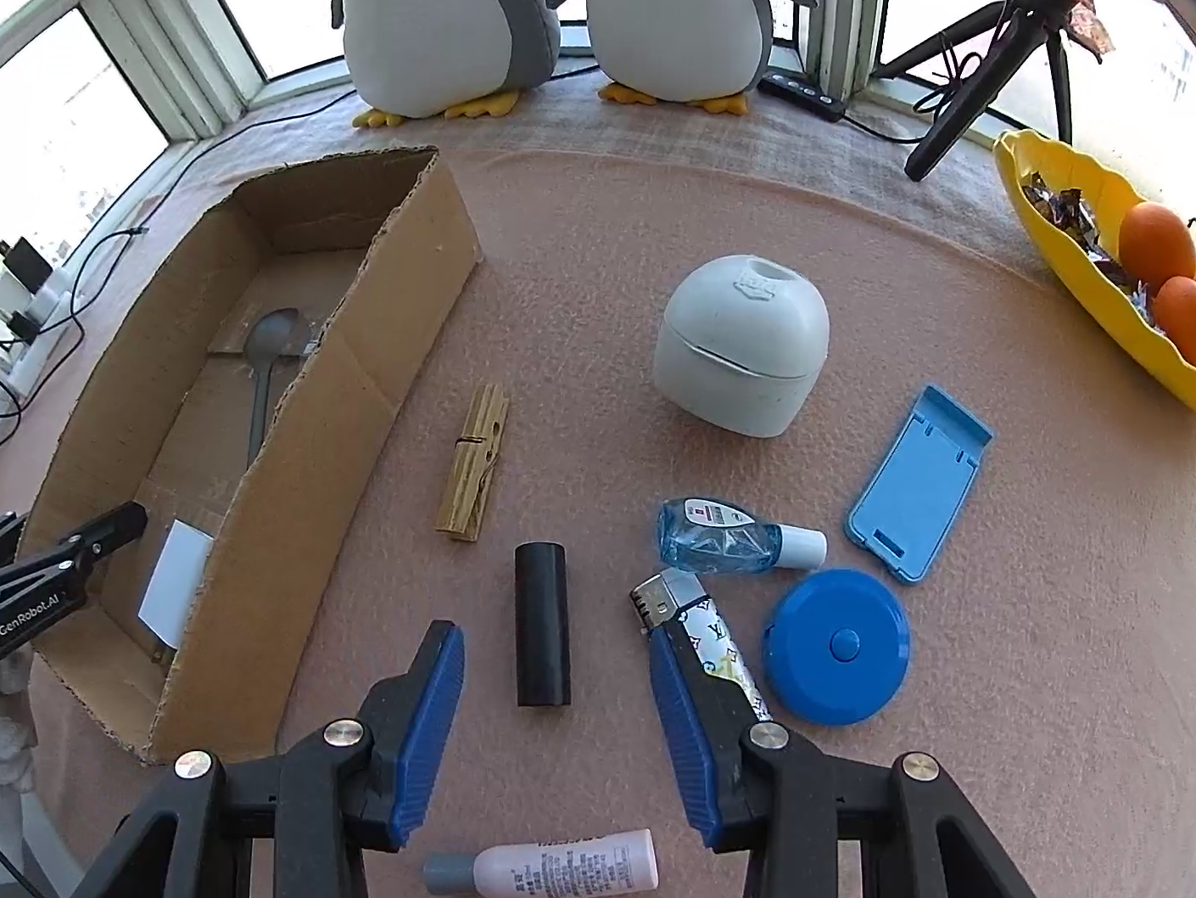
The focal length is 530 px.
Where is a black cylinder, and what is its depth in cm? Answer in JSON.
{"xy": [543, 624], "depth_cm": 15.7}
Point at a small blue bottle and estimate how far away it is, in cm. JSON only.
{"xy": [730, 546], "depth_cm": 14.6}
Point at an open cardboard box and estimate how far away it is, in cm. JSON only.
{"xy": [349, 418], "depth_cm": 17.3}
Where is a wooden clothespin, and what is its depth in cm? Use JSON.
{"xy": [475, 461], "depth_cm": 18.4}
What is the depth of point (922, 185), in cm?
22.4
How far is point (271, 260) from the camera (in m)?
0.273
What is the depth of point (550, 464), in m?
0.191
